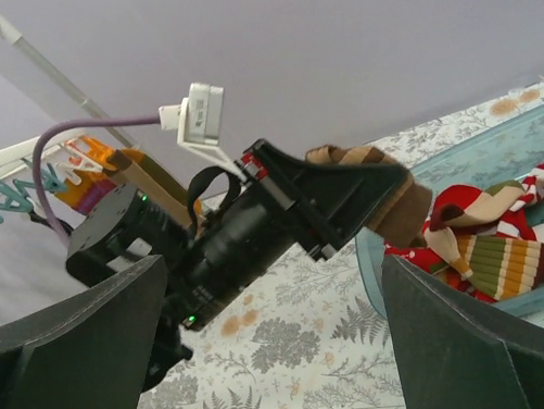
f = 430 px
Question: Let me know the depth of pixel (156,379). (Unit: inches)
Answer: approx. 12.5 inches

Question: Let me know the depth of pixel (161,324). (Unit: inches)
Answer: approx. 12.4 inches

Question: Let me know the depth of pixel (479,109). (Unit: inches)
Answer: approx. 28.1 inches

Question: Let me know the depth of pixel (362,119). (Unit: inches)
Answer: approx. 32.5 inches

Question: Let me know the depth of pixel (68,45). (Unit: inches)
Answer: approx. 33.7 inches

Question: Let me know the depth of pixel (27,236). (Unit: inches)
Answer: approx. 35.4 inches

